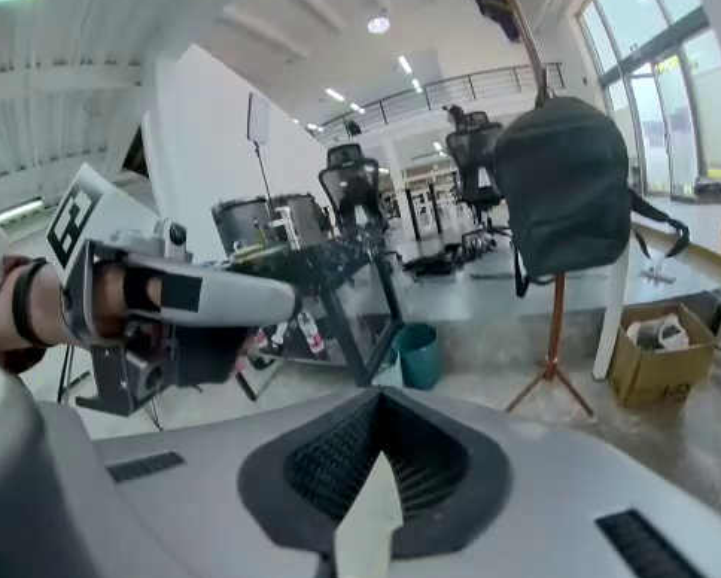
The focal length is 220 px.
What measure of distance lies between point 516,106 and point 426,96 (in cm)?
236.3

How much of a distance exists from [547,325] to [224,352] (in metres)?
1.23

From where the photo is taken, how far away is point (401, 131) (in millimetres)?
5323

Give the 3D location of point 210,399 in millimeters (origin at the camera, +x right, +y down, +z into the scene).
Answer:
(-1142, 837, 1469)

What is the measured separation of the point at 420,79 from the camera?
4474mm

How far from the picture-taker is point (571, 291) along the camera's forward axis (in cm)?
91.1

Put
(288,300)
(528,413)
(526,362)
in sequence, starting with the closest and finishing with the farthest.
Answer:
(288,300)
(528,413)
(526,362)

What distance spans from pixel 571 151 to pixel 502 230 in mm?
1953

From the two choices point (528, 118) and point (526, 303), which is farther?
point (526, 303)

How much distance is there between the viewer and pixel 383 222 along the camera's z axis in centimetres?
201.4

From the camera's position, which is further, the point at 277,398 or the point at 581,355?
the point at 277,398

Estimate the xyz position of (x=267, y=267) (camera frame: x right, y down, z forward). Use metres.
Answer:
(-0.306, -0.069, 0.715)

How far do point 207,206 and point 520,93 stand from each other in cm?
710.3

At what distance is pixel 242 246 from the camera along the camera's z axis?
136.2 cm

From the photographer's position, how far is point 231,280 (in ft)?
0.39

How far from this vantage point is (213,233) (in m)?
1.63

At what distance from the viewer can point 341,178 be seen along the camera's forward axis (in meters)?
1.76

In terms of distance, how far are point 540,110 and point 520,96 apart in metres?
6.75

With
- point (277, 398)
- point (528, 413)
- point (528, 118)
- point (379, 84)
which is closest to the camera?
point (528, 118)

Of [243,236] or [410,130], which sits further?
[410,130]

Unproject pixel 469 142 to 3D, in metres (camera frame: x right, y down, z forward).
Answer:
(0.921, -1.268, 1.579)

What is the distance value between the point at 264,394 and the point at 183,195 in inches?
60.87

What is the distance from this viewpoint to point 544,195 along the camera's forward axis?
0.41 meters
